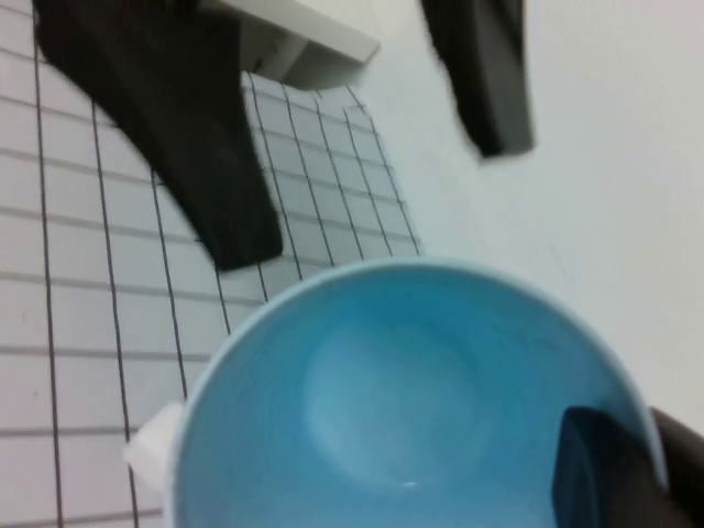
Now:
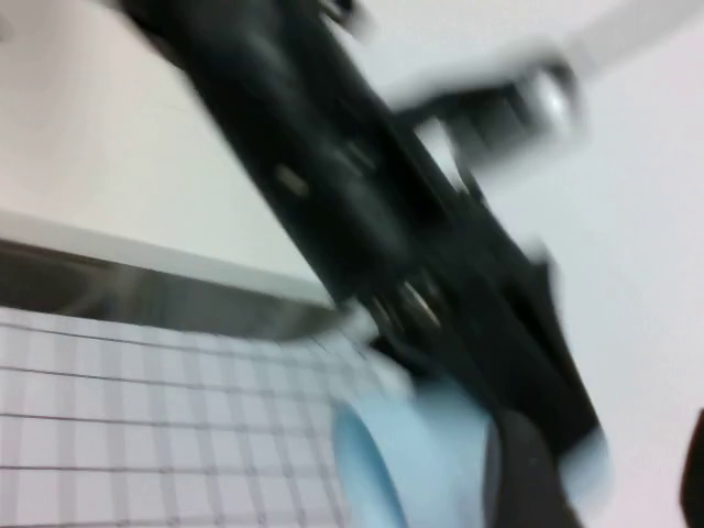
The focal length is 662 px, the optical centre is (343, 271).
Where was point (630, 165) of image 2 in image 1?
out of view
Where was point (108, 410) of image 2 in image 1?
[76, 108]
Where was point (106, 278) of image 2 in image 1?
out of view
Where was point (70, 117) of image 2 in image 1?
out of view
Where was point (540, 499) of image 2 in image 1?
on the gripper
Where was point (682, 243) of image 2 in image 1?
out of view
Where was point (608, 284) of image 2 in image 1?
[660, 24]
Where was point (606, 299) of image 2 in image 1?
[654, 42]
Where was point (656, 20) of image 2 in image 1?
out of view
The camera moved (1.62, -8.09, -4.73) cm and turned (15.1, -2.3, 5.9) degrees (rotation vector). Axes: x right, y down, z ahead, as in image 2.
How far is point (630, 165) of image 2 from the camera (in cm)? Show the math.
Same point in image 1: out of view, so can't triangulate
Estimated depth ≈ 55.6 cm
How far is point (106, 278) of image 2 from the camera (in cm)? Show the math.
Same point in image 1: out of view, so can't triangulate
Estimated depth ≈ 67.2 cm
